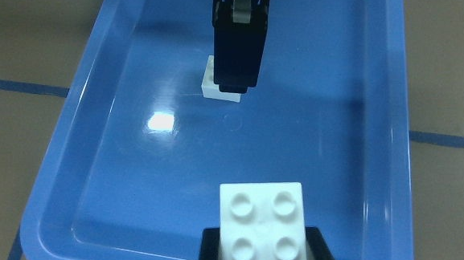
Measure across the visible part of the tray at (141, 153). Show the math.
True size ≈ 26.7 cm
Edges: (62, 111), (406, 106)
Size in pixels = √((406 - 62)² + (111 - 106)²) = 344 px
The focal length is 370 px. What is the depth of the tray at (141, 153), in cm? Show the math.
Depth = focal length · true size / size in pixels = 370 · 26.7 / 344 = 28.7 cm
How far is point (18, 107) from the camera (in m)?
0.332
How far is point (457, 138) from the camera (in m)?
0.303
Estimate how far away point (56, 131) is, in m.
0.290
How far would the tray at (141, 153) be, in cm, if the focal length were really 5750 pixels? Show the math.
Depth = focal length · true size / size in pixels = 5750 · 26.7 / 344 = 446.3 cm
